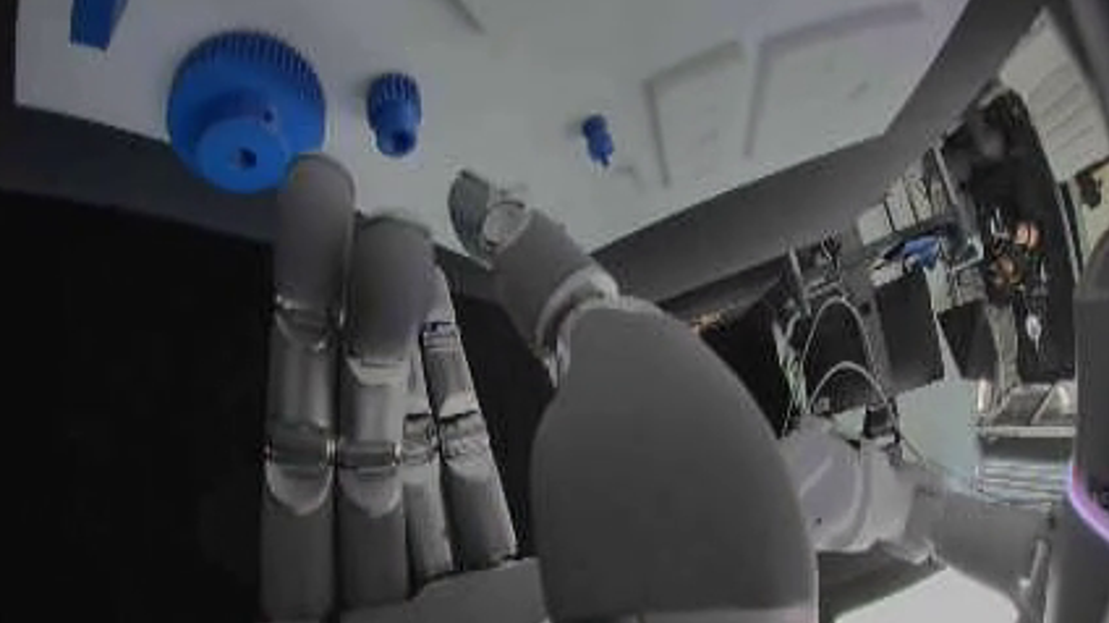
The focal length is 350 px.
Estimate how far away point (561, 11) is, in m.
0.105
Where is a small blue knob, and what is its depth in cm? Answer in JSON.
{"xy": [393, 113], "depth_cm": 11.1}
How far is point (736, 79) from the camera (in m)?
0.140
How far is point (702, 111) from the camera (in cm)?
16.2
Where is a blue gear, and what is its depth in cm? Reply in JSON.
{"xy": [241, 108], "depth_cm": 8.2}
